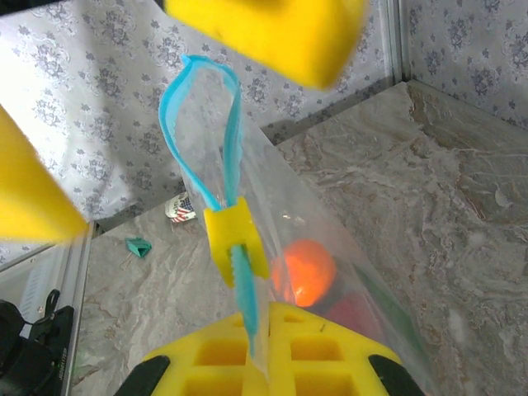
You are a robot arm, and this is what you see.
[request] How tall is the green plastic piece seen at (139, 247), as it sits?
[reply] 1.5 centimetres.
